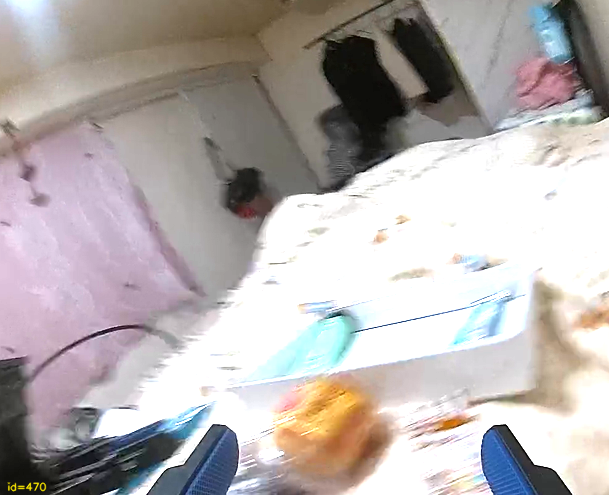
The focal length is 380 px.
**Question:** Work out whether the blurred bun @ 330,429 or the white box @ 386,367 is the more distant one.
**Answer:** the white box

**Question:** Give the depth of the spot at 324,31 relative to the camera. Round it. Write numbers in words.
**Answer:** two hundred fifty-eight centimetres

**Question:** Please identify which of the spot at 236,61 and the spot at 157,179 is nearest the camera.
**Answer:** the spot at 157,179

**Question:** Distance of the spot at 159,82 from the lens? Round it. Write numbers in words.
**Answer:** two hundred eleven centimetres

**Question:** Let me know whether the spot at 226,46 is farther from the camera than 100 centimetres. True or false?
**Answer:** true

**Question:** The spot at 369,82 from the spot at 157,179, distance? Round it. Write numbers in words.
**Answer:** one hundred forty-five centimetres

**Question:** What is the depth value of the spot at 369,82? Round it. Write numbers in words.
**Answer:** two hundred thirty-six centimetres

